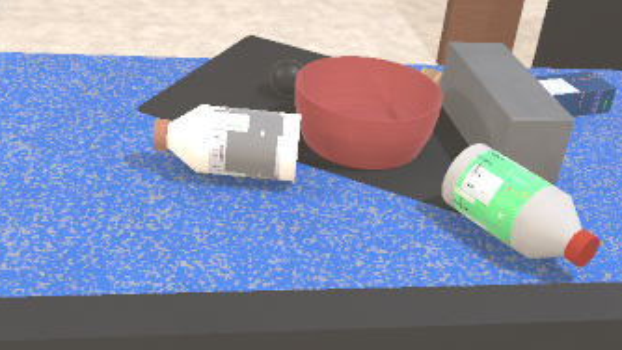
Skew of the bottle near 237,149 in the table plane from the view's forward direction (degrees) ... 88°
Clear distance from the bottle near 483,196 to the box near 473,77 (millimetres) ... 27 millimetres
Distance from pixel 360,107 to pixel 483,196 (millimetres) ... 255 millimetres
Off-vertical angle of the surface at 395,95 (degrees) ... 14°
